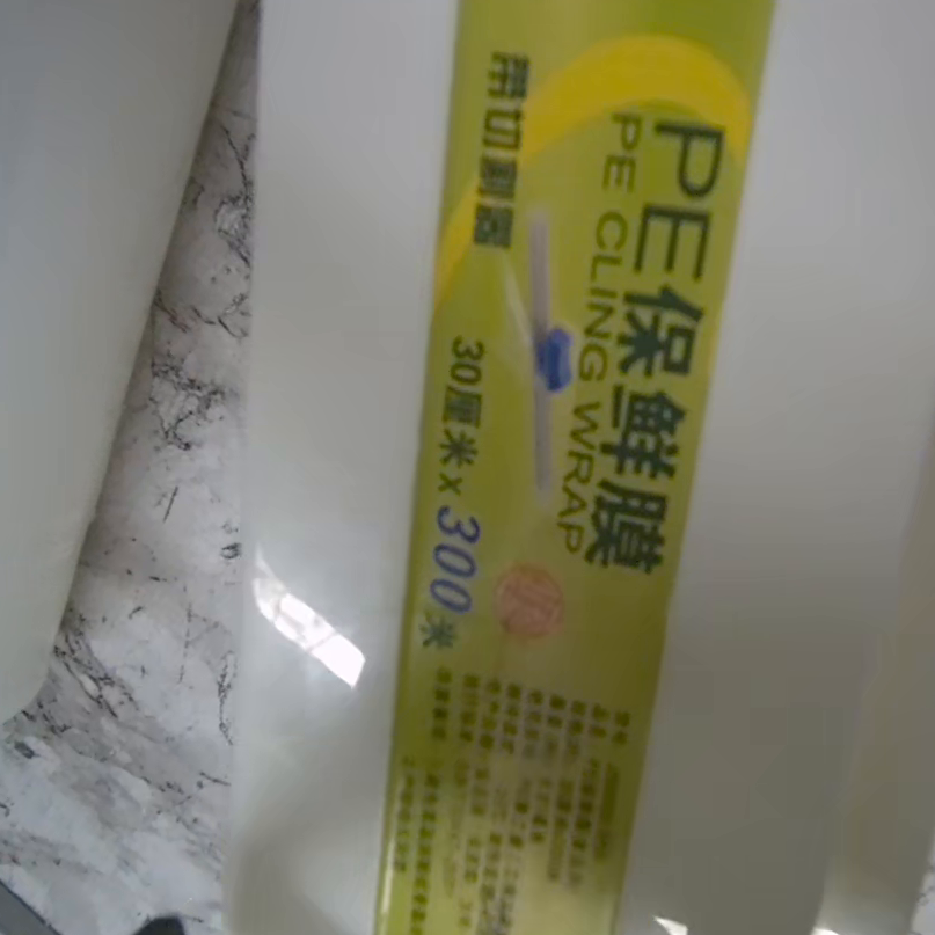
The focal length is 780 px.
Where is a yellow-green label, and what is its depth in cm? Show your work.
Pixel: (570, 458)
Endpoints: (411, 535), (680, 560)
Size in pixels = sqrt((680 - 411)**2 + (560 - 535)**2) = 270 px
True size ~ 2.9 cm
Depth = focal length * true size / size in pixels = 780 * 2.9 / 270 = 8.4 cm
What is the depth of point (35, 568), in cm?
18.3
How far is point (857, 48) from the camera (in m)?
0.069
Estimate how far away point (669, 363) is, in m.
0.076
